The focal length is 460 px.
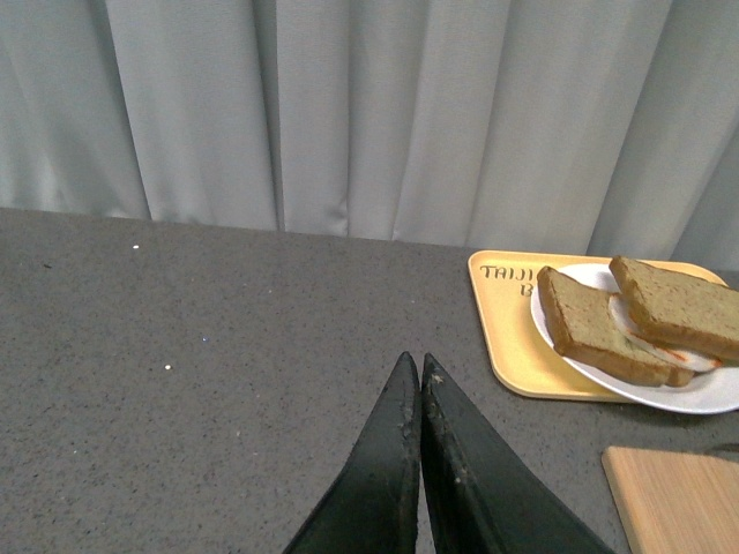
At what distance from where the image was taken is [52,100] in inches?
20.46

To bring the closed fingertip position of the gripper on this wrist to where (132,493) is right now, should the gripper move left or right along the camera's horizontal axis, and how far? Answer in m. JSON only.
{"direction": "left", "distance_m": 0.173}

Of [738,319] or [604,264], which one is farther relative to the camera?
[604,264]

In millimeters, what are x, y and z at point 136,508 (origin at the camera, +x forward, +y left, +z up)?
(306, 156, -151)

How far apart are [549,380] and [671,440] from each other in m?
0.106

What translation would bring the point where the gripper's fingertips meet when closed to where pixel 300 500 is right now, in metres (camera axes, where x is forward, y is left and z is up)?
(0.216, 0.058, -0.132)

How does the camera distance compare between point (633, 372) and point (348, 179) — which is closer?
point (633, 372)

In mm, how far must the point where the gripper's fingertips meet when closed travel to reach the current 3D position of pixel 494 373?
340

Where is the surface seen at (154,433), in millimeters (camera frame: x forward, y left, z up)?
(354, 166, -116)

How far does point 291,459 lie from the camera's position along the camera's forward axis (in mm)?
344

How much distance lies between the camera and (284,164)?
0.541 metres

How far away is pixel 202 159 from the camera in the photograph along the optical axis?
0.557 m

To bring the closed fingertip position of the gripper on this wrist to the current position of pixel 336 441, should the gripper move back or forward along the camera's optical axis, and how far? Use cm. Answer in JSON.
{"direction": "forward", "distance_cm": 25.7}

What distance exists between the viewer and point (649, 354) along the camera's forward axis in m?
0.403

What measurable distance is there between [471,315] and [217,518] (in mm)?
315

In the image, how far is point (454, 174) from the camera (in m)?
0.533

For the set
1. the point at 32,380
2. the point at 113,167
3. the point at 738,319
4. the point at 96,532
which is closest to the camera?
the point at 96,532

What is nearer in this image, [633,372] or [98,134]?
[633,372]

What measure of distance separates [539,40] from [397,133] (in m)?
0.167

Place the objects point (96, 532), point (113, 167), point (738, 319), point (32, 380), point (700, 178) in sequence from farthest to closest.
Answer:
point (113, 167) > point (700, 178) > point (738, 319) > point (32, 380) > point (96, 532)

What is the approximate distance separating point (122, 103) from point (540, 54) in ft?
1.529

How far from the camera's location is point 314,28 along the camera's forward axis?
0.447 m

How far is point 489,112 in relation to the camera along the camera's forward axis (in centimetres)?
48.7

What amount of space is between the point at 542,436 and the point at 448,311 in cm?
17.0

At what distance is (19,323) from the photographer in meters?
0.446

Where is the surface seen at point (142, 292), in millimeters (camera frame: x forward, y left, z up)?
(497, 245, -10)

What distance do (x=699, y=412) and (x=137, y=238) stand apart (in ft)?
2.042
